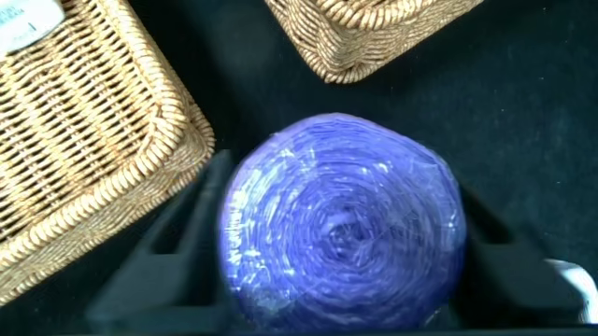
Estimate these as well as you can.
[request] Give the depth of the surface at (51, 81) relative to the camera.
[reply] Depth: 7.1 inches.
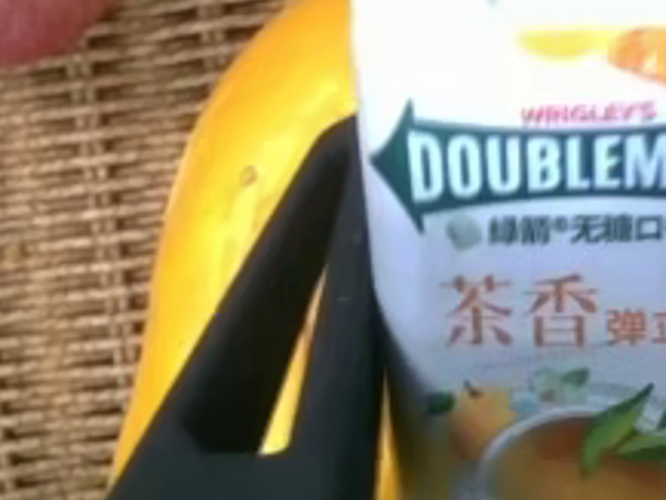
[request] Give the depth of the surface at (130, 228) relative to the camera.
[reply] Depth: 8.4 inches.
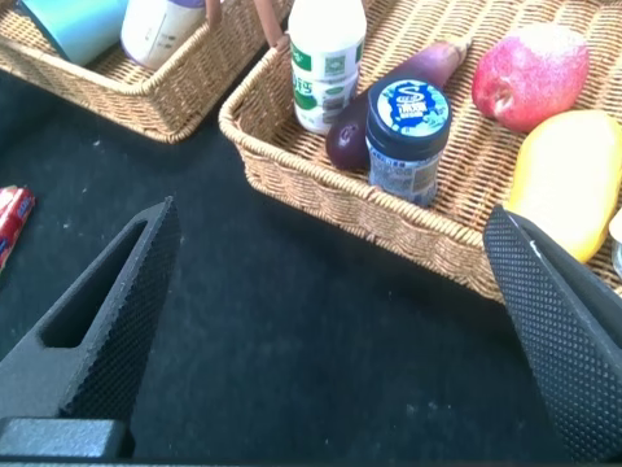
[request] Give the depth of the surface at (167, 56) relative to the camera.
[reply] Depth: 14.9 inches.
